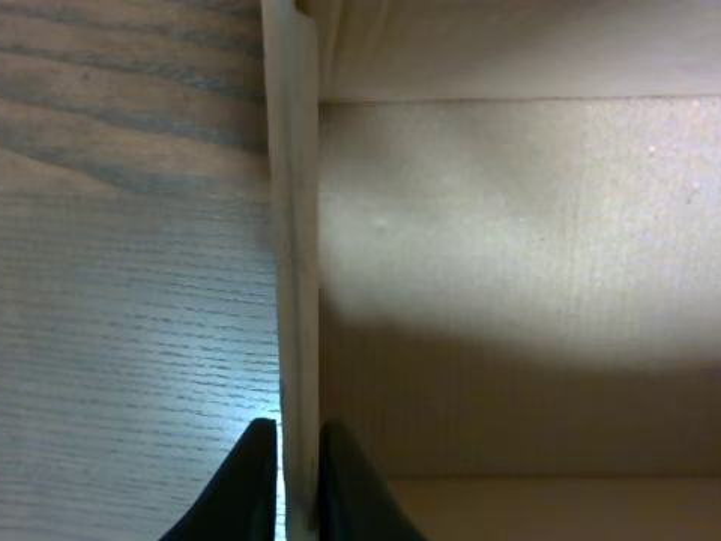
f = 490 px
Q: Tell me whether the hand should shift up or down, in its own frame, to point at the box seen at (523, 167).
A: up
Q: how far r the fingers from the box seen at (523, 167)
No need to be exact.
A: around 0.11 meters
